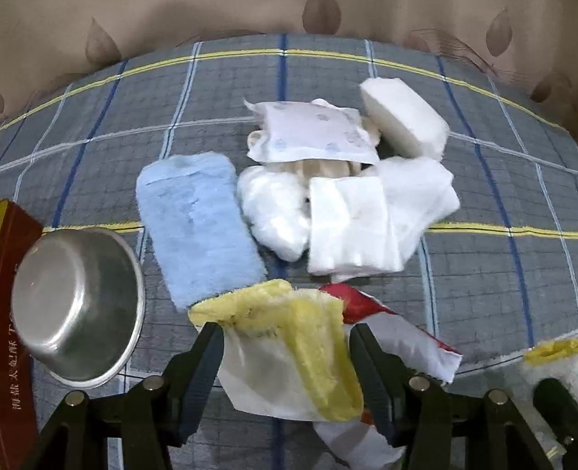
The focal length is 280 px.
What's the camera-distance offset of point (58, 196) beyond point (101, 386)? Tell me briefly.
How much farther point (58, 196) is than point (101, 386) from the camera: 6.5 cm.
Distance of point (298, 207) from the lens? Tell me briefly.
In this image, the depth of point (298, 207) is roughly 16.6 cm.
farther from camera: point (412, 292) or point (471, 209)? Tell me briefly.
Comparing how far point (412, 292) and point (471, 209) are from the camera, the farther is point (471, 209).
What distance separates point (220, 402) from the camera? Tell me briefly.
Looking through the camera, point (220, 402) is about 14.2 cm away.
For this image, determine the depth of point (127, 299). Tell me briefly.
From the viewpoint of this photo, point (127, 299) is 16.2 cm away.
